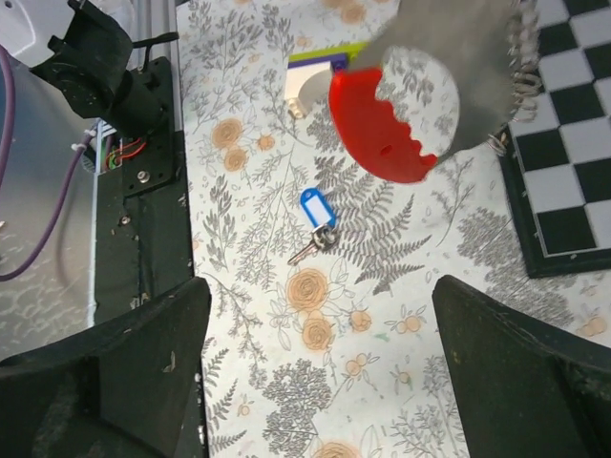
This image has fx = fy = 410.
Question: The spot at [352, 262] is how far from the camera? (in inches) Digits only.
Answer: 14.6

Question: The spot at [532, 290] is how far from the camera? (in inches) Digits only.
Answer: 12.2

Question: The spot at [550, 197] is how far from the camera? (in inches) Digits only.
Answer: 12.2

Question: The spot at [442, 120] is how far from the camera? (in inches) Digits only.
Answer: 15.3

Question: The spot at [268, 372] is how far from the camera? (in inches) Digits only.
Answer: 14.2

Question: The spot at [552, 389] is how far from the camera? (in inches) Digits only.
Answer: 2.8

